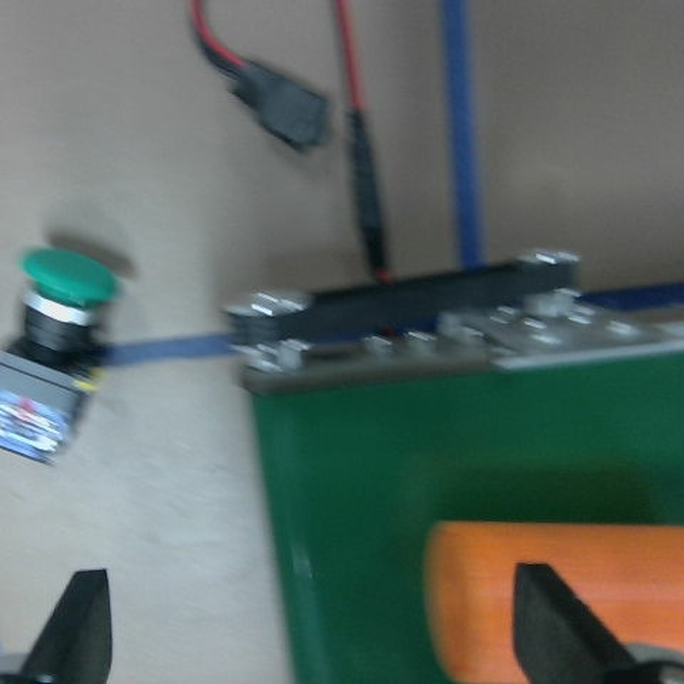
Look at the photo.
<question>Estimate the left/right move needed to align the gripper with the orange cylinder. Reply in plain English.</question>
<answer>Compared with the fingertips, the orange cylinder sits off to the side by 96 mm to the right.</answer>
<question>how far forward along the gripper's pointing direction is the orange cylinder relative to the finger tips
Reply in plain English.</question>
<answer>The approach-axis offset between the TCP and the orange cylinder is 26 mm.</answer>
